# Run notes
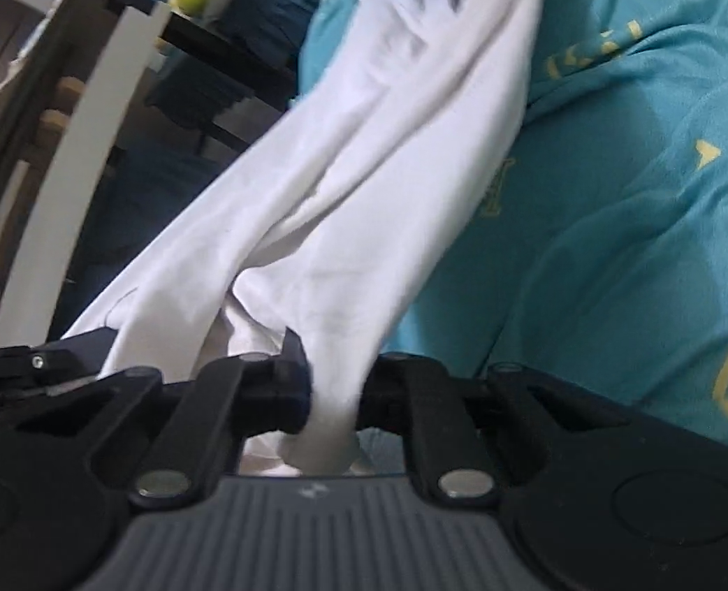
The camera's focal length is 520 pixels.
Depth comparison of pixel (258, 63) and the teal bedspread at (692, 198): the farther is pixel (258, 63).
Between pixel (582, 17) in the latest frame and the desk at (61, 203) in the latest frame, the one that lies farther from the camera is the desk at (61, 203) in the latest frame.
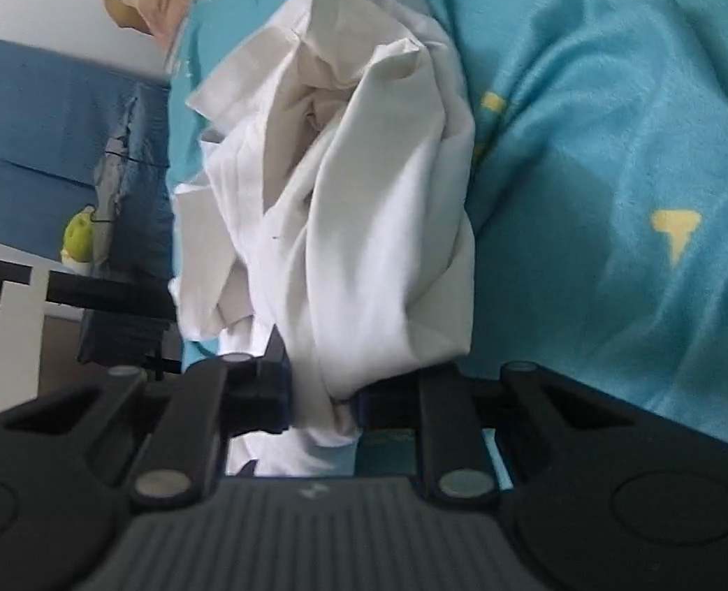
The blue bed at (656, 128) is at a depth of 0.138 meters.
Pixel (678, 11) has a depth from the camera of 0.129 meters.
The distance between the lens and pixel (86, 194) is 1.376 meters.
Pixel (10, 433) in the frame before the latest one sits 0.060 meters from the camera.
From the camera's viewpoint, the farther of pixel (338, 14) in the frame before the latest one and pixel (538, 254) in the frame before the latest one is pixel (338, 14) in the frame before the latest one.
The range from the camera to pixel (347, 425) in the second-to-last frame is 0.101 meters.
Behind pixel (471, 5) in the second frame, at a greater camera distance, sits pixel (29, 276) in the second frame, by 0.579 meters.
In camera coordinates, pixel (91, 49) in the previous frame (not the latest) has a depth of 0.816 meters.
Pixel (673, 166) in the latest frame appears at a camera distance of 0.136 meters.
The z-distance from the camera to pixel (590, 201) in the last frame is 0.170 meters.
